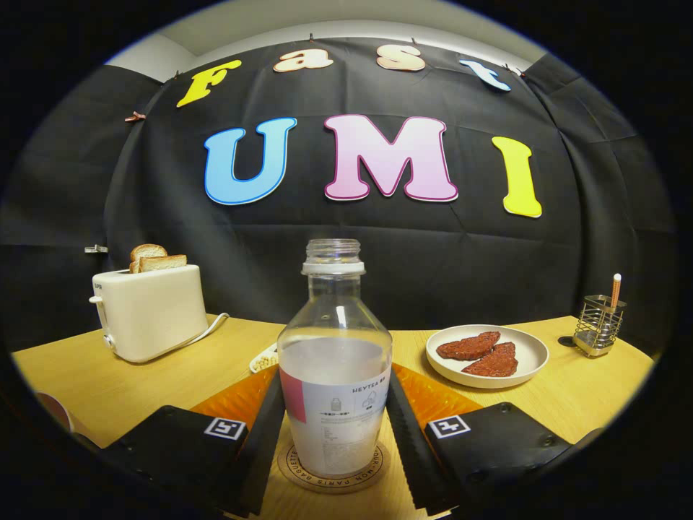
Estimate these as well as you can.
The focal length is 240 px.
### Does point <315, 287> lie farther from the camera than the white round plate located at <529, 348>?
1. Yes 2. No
2

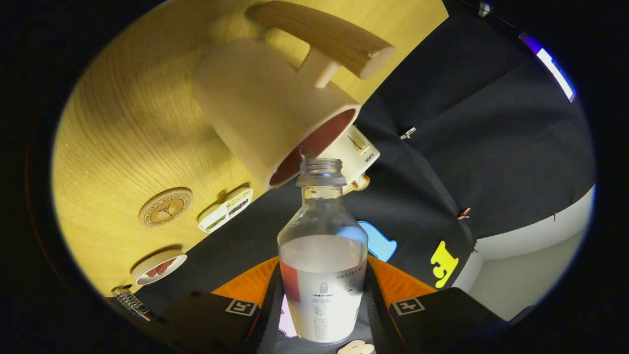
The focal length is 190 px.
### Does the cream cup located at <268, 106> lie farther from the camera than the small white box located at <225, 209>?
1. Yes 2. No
2

